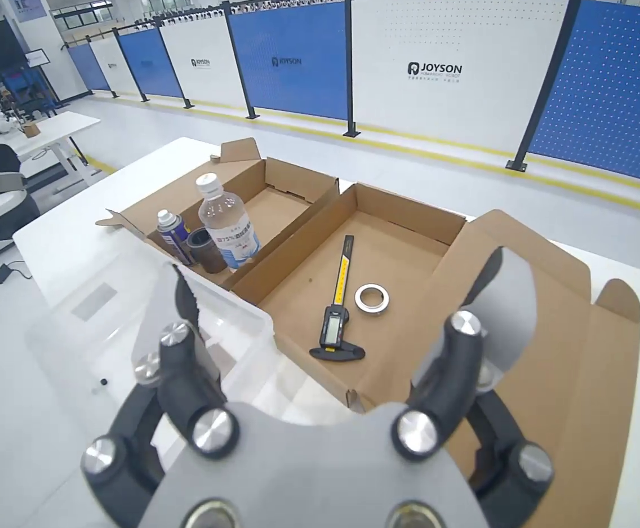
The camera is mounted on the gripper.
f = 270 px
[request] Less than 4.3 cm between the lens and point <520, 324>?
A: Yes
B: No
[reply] B
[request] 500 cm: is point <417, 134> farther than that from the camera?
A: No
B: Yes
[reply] A
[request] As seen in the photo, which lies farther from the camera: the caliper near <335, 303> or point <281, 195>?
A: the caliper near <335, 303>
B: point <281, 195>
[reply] B
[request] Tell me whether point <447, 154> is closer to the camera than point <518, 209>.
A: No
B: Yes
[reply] A
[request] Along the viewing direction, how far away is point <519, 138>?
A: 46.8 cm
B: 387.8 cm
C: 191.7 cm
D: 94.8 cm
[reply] C
